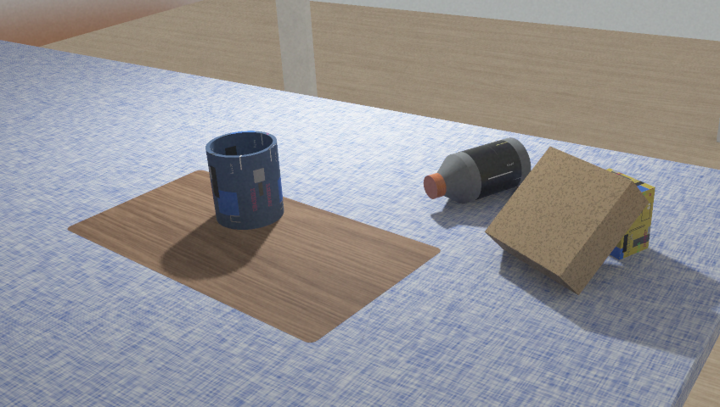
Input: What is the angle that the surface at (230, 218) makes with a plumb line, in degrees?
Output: 1
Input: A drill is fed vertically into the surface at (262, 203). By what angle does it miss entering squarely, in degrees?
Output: 90
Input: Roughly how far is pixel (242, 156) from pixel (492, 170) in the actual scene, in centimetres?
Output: 30
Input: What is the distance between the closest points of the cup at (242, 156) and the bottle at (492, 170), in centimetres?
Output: 18
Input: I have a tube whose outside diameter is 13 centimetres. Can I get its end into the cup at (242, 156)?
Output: No.
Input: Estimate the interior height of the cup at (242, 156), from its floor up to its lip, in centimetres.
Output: 9
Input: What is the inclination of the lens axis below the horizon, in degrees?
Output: 26
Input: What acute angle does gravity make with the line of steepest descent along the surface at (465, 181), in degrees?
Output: 13
